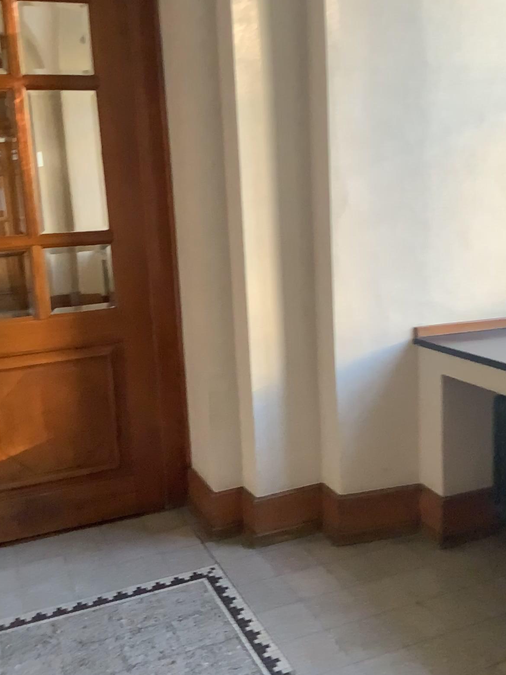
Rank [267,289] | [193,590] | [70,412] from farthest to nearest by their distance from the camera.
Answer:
[70,412] > [267,289] > [193,590]

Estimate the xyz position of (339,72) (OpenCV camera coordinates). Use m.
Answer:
(0.35, -1.09, 2.78)

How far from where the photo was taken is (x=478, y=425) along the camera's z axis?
311 cm

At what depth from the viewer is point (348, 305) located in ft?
9.81

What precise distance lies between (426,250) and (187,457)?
5.10 ft

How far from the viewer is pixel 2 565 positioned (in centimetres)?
305

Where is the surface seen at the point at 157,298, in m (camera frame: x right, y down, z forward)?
(-0.47, -0.19, 3.35)

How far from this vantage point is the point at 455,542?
3087 millimetres

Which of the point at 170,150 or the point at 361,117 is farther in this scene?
the point at 170,150

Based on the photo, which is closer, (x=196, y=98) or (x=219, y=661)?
(x=219, y=661)

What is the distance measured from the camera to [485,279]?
314 centimetres

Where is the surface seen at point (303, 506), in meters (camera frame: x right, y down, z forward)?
(0.23, 0.78, 3.20)

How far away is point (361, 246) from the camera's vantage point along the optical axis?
296cm

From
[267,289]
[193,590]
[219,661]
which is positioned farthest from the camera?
[267,289]

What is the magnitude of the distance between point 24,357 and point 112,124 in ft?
3.81

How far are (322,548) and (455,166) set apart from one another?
1.78 metres

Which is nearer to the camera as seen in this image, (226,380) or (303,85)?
(303,85)

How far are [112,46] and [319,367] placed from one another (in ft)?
5.70

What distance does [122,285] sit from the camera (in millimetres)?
3302

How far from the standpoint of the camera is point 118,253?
327 cm

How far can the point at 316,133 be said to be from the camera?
2835mm

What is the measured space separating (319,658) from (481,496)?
117cm

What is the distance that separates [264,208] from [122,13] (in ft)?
3.69
